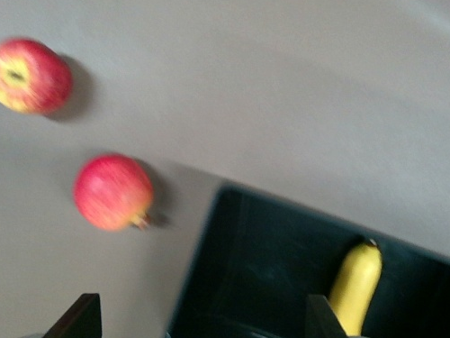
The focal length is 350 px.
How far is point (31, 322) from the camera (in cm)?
42.9
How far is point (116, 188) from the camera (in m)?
0.333
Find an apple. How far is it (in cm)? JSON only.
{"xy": [29, 78], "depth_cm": 32.3}
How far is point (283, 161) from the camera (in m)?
0.402
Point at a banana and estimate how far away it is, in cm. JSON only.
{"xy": [353, 289], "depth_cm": 38.5}
